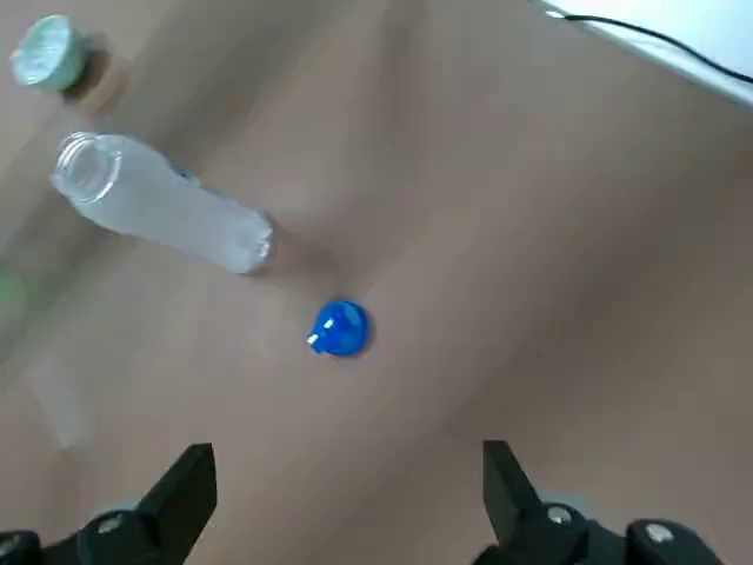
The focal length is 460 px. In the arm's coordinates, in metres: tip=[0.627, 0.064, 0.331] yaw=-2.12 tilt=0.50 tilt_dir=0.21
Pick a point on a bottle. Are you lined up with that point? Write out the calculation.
Bottle: pixel (154, 213)
Where the gripper would land: (487, 412)
Gap right in the picture ≈ -0.281 m
Gap up in the picture ≈ 0.189 m
Picture right, in the arm's axes = (cos(yaw), sin(yaw)) = (cos(-2.12), sin(-2.12)) = (-0.522, -0.853)
Picture up, in the arm's axes = (-sin(yaw), cos(yaw)) = (0.853, -0.522)
Move = gap right · picture right + gap up · picture up = -0.281 · (-0.522, -0.853) + 0.189 · (0.853, -0.522) = (0.308, 0.141) m
Goal = tip + move = (0.627, 0.064) + (0.308, 0.141) = (0.935, 0.205) m
Distance to move = √(0.308² + 0.141²) = 0.339 m
Lined up (within 0.02 m)? 0.339 ≥ 0.02, so no
